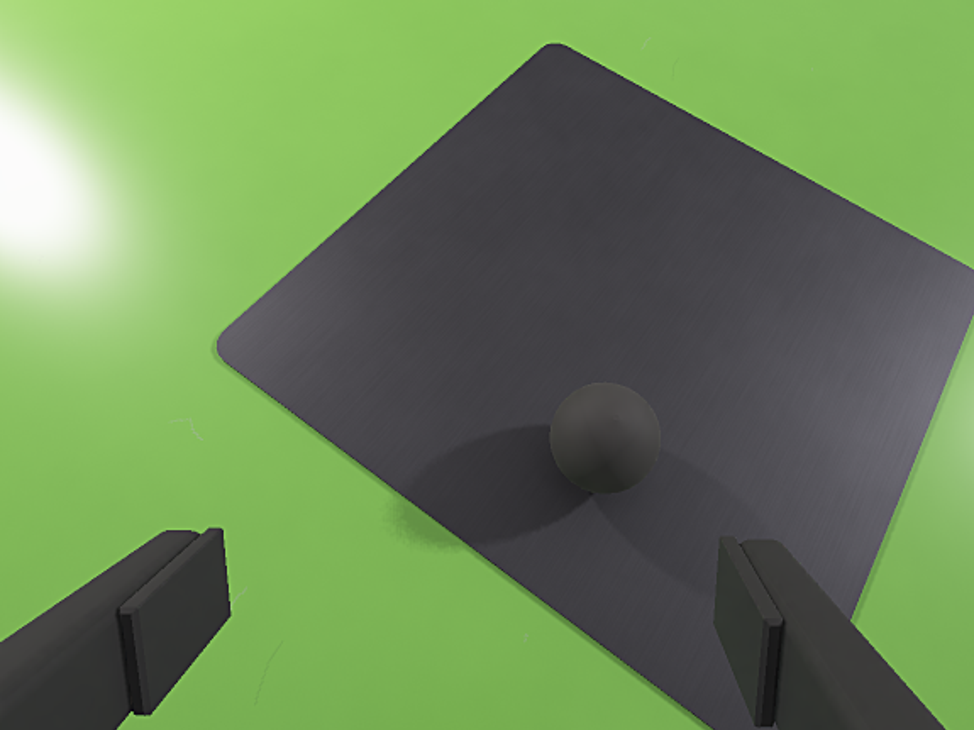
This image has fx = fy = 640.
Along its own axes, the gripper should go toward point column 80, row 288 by 0.201 meters to the left and 0.016 meters up.
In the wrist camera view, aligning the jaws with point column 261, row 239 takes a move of 0.129 meters to the left and 0.037 meters up.
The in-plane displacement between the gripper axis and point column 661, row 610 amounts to 0.054 meters to the right and 0.102 meters down.
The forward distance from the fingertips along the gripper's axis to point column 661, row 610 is 0.146 meters.
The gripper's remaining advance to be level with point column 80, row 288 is 0.207 meters.
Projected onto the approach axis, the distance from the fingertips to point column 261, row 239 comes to 0.234 meters.
